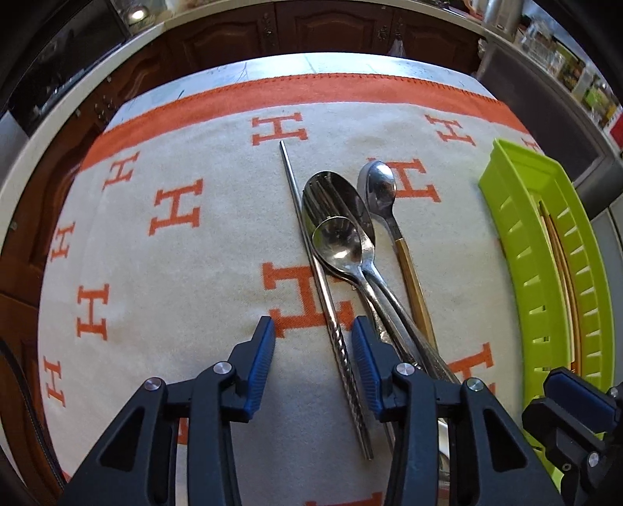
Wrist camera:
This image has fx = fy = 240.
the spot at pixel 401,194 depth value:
16 centimeters
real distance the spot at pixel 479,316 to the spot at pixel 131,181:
31 centimeters
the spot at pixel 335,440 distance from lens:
10 centimeters
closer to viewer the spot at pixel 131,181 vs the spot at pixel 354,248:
The spot at pixel 354,248
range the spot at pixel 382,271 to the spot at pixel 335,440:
10 centimeters
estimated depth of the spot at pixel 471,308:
13 centimeters
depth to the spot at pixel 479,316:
12 centimeters
